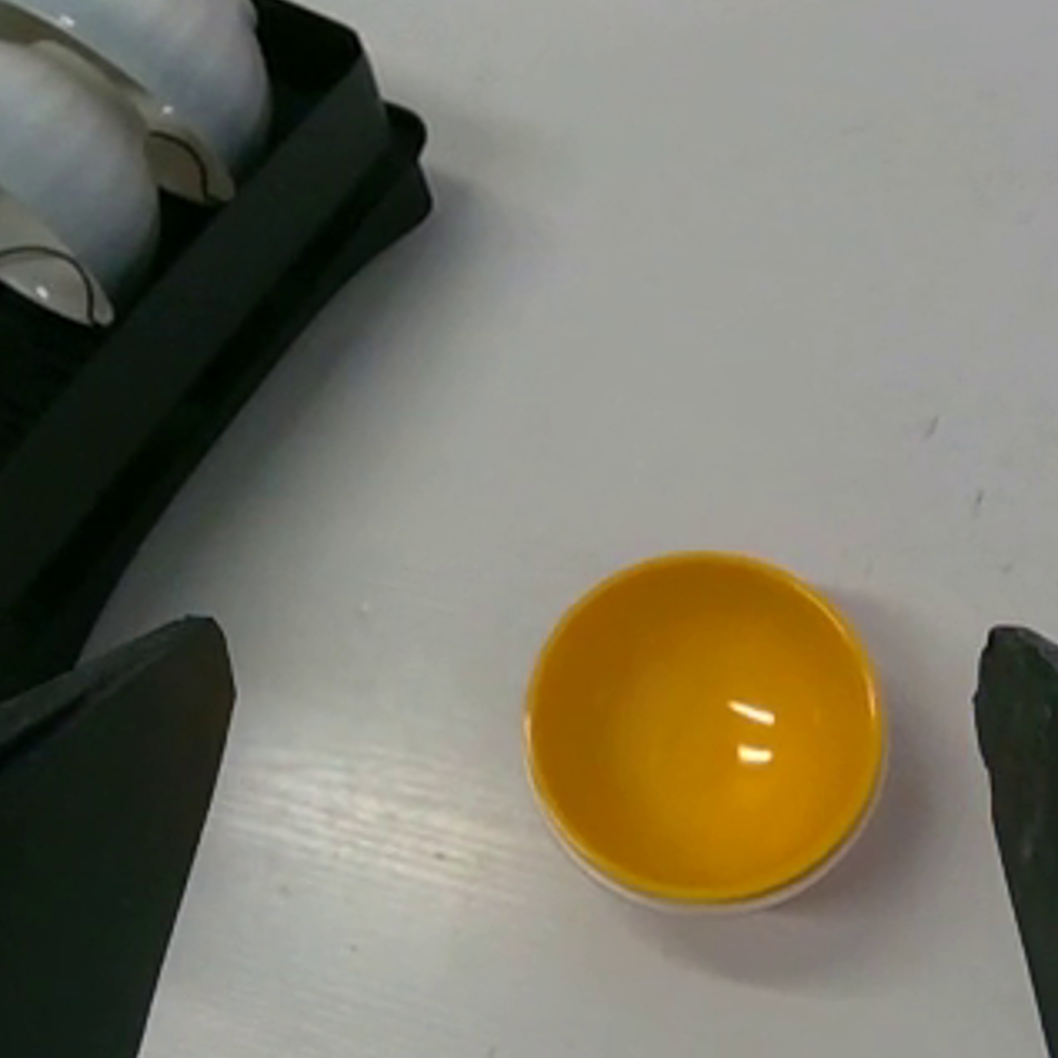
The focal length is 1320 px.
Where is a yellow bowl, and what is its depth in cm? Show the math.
Position in the image: (705, 732)
Edge pixels: (525, 730), (882, 730)
Size in the image = 882 - 525 = 357 px
Real size ≈ 11.2 cm
Depth = focal length * real size / size in the image = 1320 * 11.2 / 357 = 41.4 cm
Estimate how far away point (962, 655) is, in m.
0.485
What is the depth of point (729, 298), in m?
0.563
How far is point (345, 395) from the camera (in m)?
0.555
